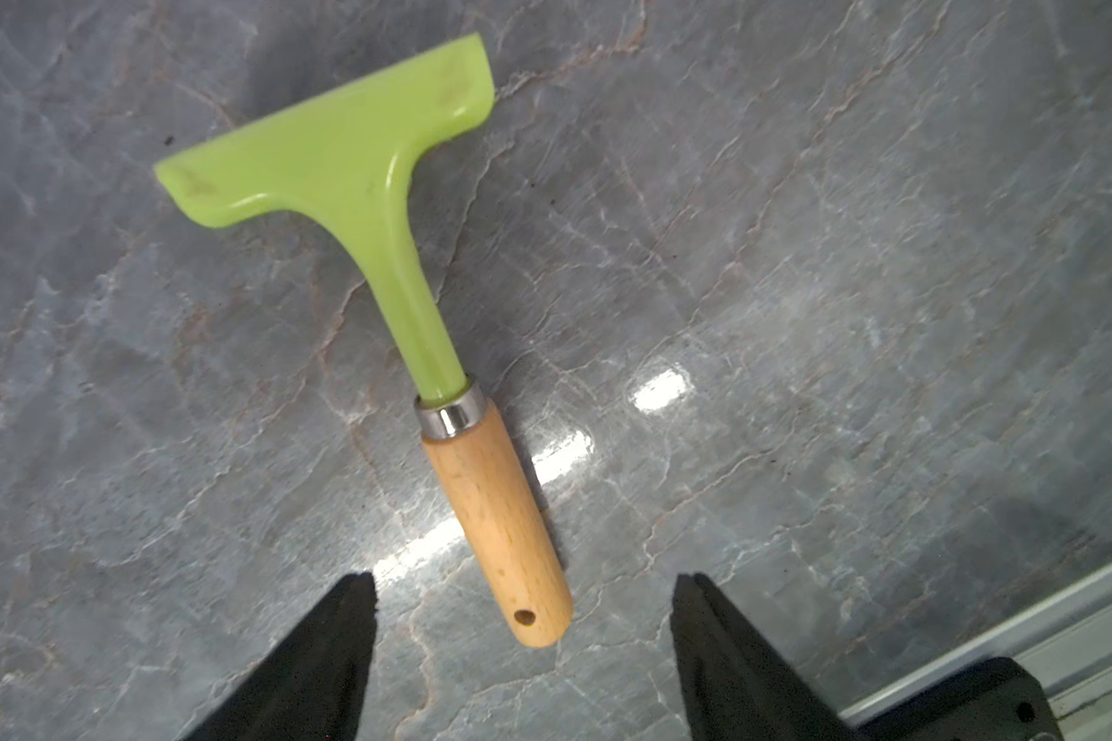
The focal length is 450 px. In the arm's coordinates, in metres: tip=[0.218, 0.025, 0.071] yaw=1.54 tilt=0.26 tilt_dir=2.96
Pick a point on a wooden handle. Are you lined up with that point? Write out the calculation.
Wooden handle: pixel (493, 515)
Spot straight below the gripper: (517, 511)
Error right in the image ≈ -0.006 m
Error up in the image ≈ 0.000 m
Image right, in the arm's axes = (cos(yaw), sin(yaw)) = (cos(1.54), sin(1.54)) = (0.031, 1.000)
Image up, in the arm's axes = (-sin(yaw), cos(yaw)) = (-1.000, 0.031)
Move = error right * image right + error up * image up = -0.006 * (0.031, 1.000) + 0.000 * (-1.000, 0.031) = (0.000, -0.006) m
Goal = tip + move = (0.218, 0.025) + (0.000, -0.006) = (0.218, 0.019) m
Length of the move = sqrt(0.000^2 + (-0.006)^2) = 0.006 m
Lined up (within 0.02 m)? 0.006 < 0.02, so yes
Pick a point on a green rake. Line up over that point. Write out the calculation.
Green rake: pixel (362, 168)
Spot straight below the gripper: (517, 511)
Error right in the image ≈ -0.036 m
Error up in the image ≈ 0.085 m
Image right, in the arm's axes = (cos(yaw), sin(yaw)) = (cos(1.54), sin(1.54)) = (0.031, 1.000)
Image up, in the arm's axes = (-sin(yaw), cos(yaw)) = (-1.000, 0.031)
Move = error right * image right + error up * image up = -0.036 * (0.031, 1.000) + 0.085 * (-1.000, 0.031) = (-0.086, -0.033) m
Goal = tip + move = (0.218, 0.025) + (-0.086, -0.033) = (0.132, -0.008) m
Length of the move = sqrt((-0.086)^2 + (-0.033)^2) = 0.092 m
Already lined up (within 0.02 m)? 0.092 >= 0.02, so no
